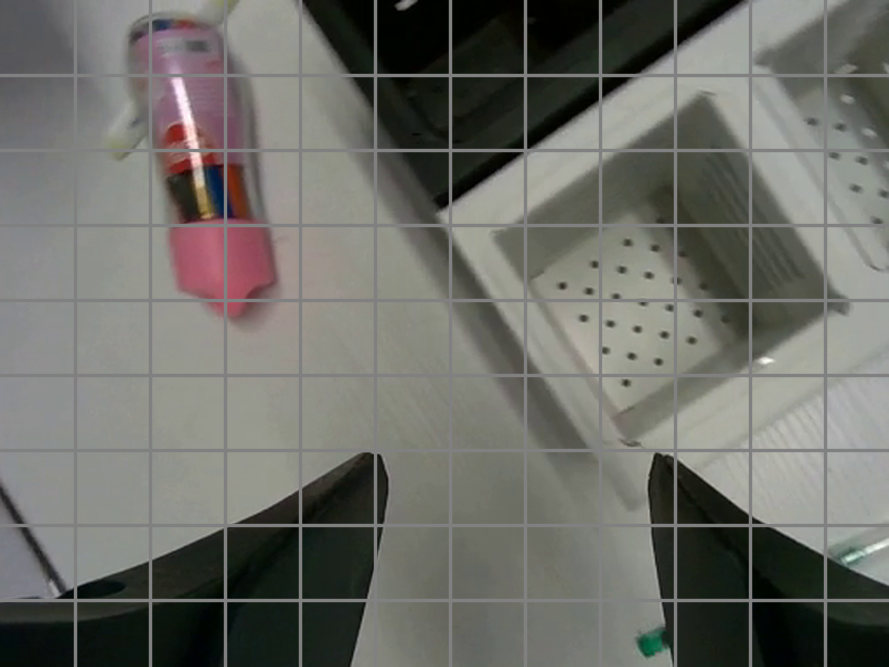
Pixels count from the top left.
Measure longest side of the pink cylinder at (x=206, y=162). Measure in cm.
13.6 centimetres
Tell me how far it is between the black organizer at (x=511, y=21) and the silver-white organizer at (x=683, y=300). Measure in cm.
15.1 centimetres
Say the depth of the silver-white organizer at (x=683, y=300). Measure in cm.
30.1 centimetres
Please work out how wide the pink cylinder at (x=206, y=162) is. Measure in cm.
3.9 centimetres
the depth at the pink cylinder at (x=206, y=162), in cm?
30.5 centimetres
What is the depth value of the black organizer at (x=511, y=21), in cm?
31.0 centimetres
